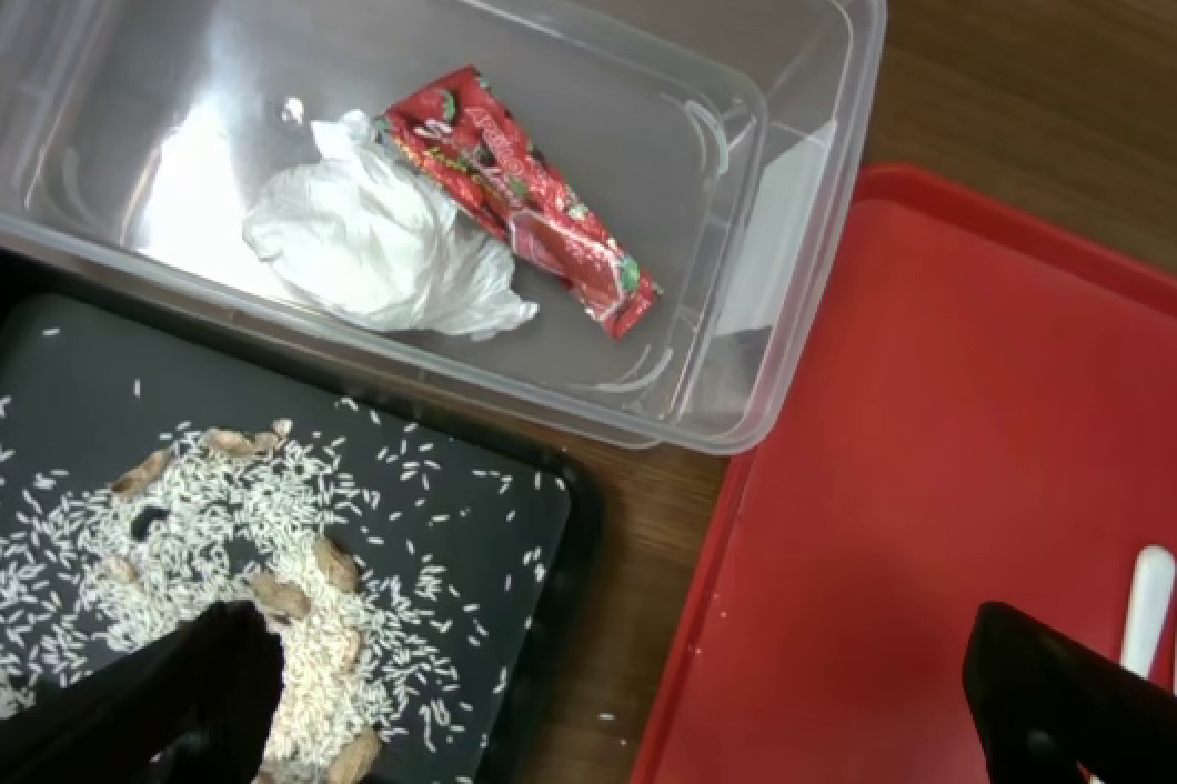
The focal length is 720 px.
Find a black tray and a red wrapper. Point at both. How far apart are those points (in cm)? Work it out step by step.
Black tray: at (467, 565), depth ≈ 31.6 cm
Red wrapper: at (534, 196), depth ≈ 31.8 cm
Offset in the image plane ≈ 16.5 cm
Depth offset = 31.8 - 31.6 = 0.2 cm
Distance = sqrt(offset in the image plane^2 + depth offset^2) = sqrt(16.5^2 + 0.2^2) = 16.5 cm
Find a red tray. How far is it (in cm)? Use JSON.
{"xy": [956, 474], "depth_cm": 35.8}
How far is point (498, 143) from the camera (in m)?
0.317
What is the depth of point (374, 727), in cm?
30.4
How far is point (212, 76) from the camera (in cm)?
31.4
